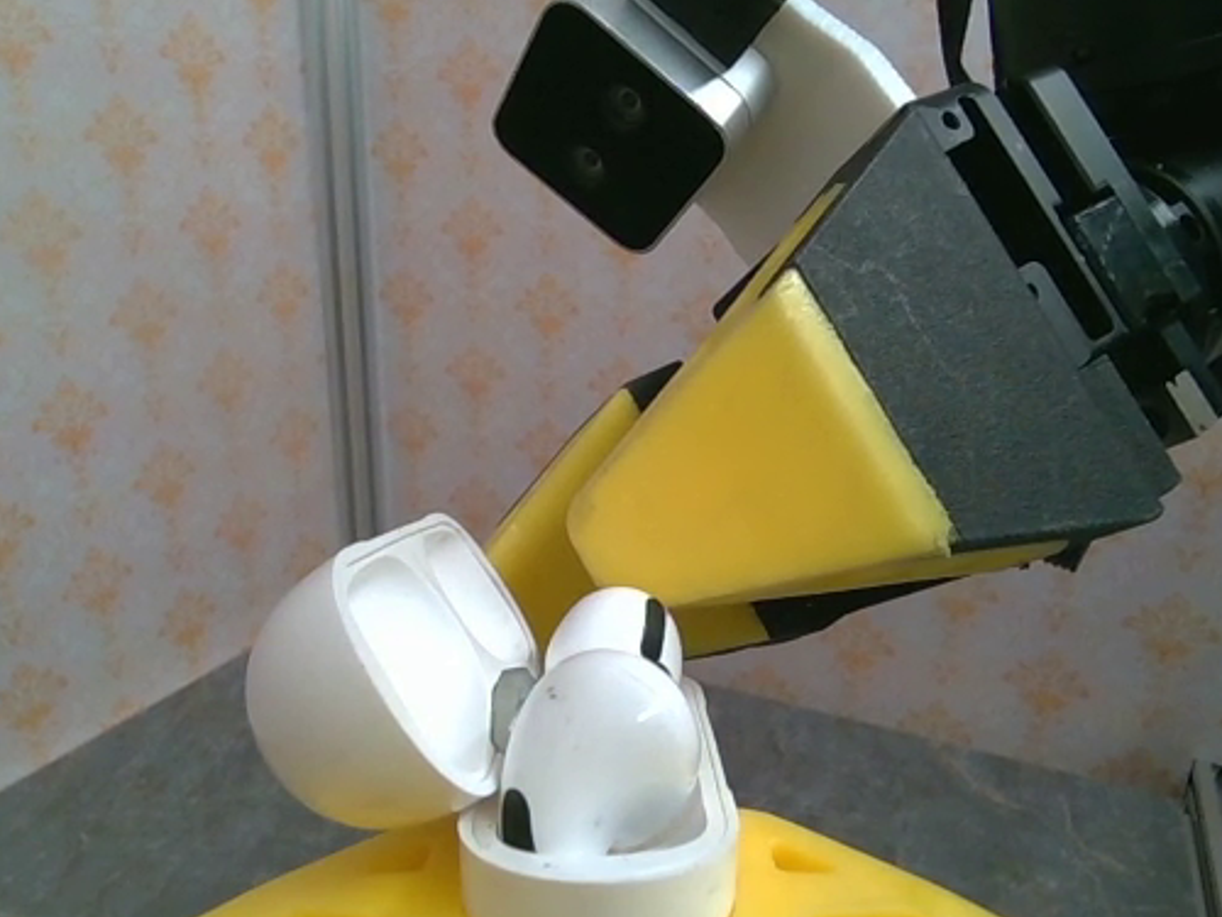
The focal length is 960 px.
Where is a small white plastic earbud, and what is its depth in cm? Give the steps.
Pixel: (602, 766)
Opposite edges: (601, 651), (601, 854)
Apparent span = 854 - 651 = 203 px
Actual span ≈ 1.4 cm
Depth = focal length · actual span / apparent span = 960 · 1.4 / 203 = 6.6 cm
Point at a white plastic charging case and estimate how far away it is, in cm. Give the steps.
Pixel: (384, 673)
Opposite edges: (330, 561), (455, 811)
Apparent span = √((455 - 330)² + (811 - 561)²) = 280 px
Actual span ≈ 1.9 cm
Depth = focal length · actual span / apparent span = 960 · 1.9 / 280 = 6.5 cm
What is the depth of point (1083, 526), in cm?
10.8
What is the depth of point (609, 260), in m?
0.771
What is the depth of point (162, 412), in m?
0.736
